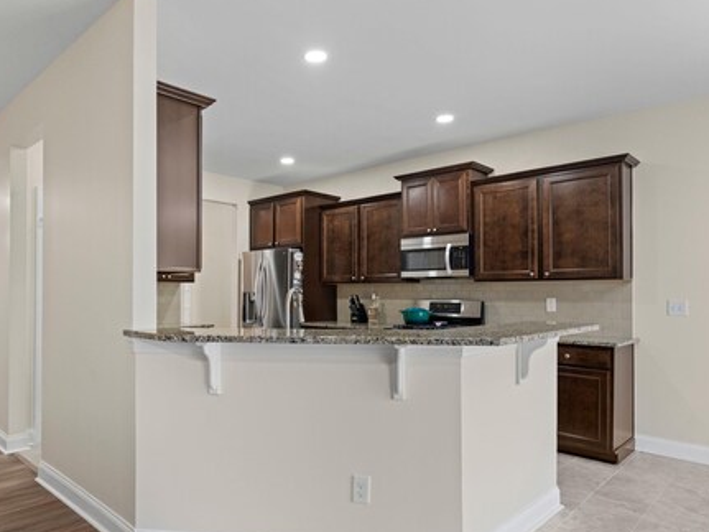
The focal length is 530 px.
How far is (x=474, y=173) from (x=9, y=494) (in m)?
4.36

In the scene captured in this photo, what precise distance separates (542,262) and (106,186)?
11.1 ft

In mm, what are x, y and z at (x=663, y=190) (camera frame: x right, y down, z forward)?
(2327, -566, 4384)

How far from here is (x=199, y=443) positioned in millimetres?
2372

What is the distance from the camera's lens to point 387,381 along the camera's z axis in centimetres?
229

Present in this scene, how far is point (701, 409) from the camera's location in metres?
4.19

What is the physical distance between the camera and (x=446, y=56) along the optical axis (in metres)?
3.39

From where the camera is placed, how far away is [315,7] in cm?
274

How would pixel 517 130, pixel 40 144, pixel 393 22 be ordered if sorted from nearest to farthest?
pixel 393 22, pixel 40 144, pixel 517 130

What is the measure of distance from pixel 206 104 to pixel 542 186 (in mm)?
2788

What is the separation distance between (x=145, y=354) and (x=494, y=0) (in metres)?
2.41

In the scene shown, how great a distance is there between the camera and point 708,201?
4212 mm

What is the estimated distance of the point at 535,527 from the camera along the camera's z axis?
9.20 ft

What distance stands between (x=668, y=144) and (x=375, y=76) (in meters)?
2.38

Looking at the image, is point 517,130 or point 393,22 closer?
point 393,22

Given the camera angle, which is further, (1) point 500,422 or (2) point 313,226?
(2) point 313,226

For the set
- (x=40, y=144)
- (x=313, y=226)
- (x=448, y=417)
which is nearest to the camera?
(x=448, y=417)

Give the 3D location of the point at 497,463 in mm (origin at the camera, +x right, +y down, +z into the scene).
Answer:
(655, 919, 2534)

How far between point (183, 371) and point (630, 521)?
250 cm

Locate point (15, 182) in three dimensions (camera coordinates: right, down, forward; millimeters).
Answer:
(-2595, -644, 3862)

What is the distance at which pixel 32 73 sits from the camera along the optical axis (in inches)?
133

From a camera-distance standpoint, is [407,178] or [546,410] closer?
[546,410]

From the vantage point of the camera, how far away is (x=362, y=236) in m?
5.82
